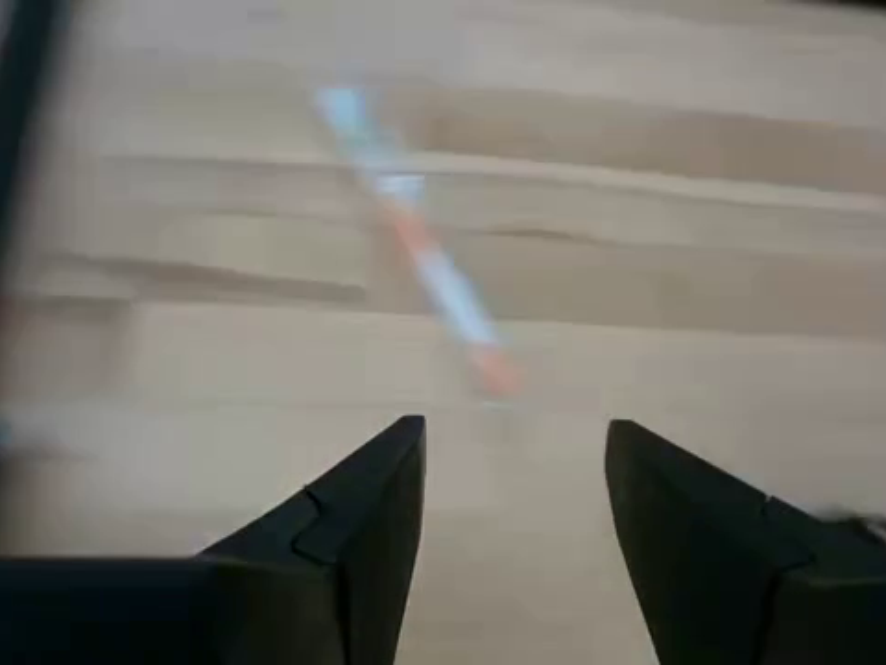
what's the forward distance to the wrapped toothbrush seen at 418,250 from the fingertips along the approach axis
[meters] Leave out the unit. 0.21
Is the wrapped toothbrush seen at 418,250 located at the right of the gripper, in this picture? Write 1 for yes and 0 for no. 0
